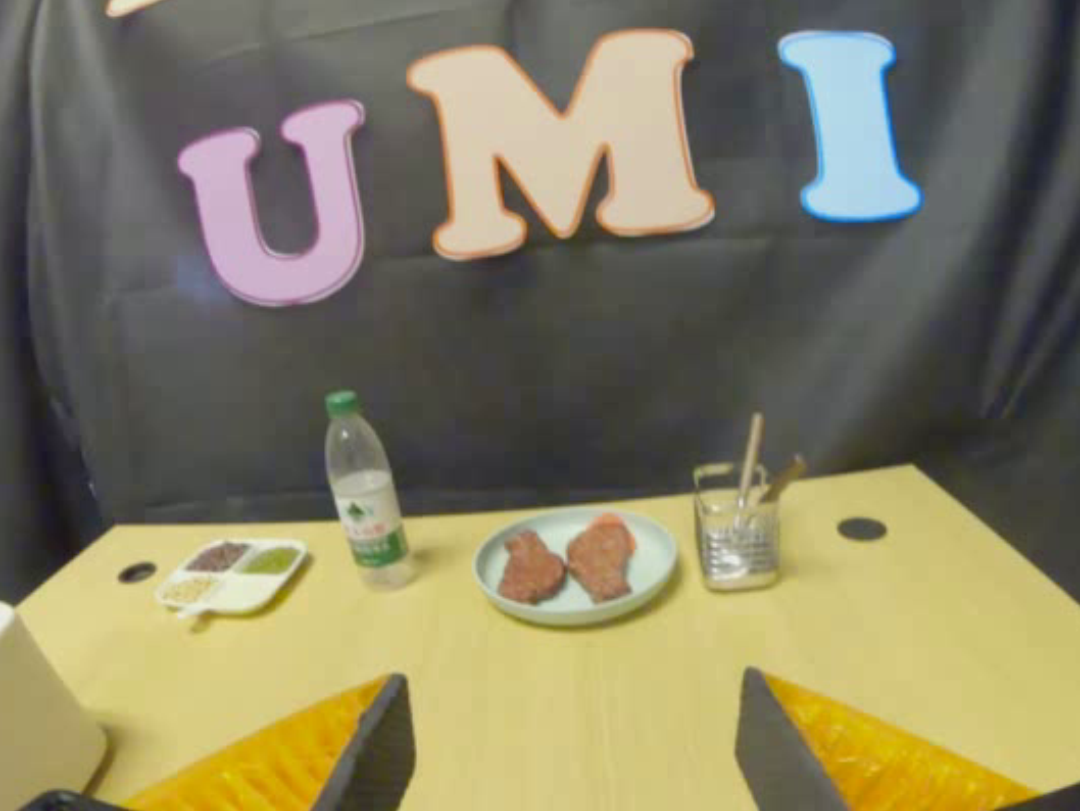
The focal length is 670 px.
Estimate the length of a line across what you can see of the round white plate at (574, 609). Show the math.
Real size ≈ 21.9 cm
Edges: (474, 566), (676, 566)
Size in the image = 676 − 474 = 202 px
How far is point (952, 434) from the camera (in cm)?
92.6
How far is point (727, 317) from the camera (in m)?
0.907
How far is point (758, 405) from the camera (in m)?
0.946
